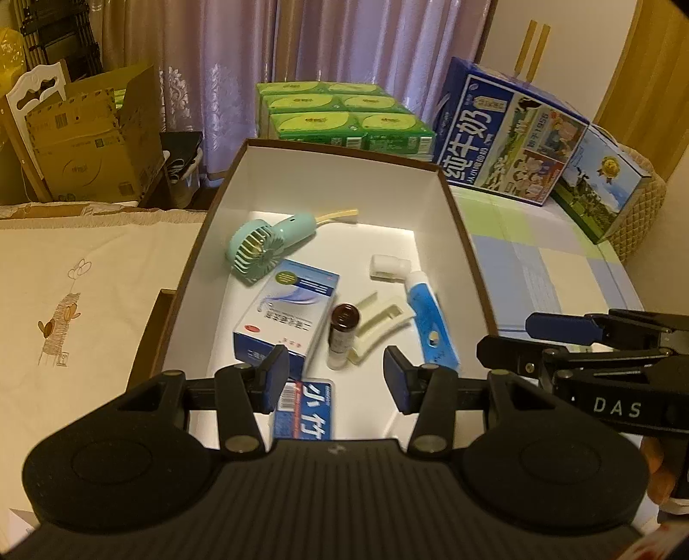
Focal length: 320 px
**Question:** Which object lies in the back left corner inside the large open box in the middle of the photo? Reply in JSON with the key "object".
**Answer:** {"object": "light teal handheld fan"}

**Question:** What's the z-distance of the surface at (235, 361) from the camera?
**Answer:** Approximately 30.3 cm.

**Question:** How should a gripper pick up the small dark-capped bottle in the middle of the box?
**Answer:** Grip its sides gently, keeping it upright

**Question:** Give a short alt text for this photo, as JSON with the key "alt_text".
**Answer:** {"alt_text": "A black robotic gripper reaching toward an open white-lined box of small household items in a room with curtains"}

